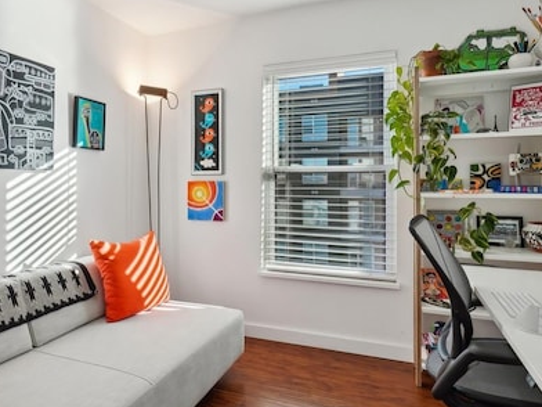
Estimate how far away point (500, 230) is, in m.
2.24
